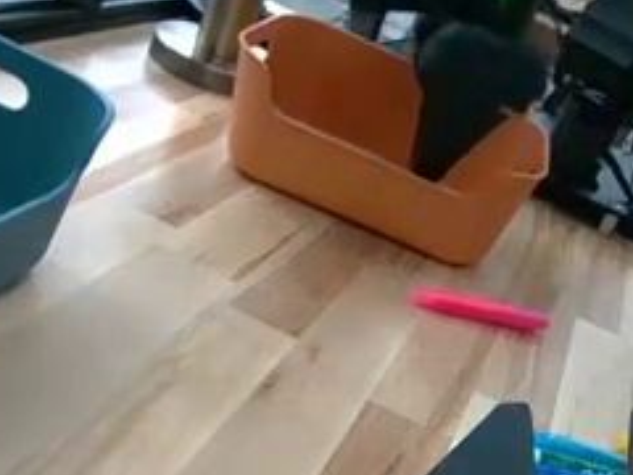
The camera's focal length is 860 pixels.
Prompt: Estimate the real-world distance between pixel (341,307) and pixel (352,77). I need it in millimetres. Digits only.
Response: 226

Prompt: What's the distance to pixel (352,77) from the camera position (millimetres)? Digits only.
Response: 633

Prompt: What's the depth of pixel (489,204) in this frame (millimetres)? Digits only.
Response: 507

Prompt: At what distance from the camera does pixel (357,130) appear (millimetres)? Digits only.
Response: 647

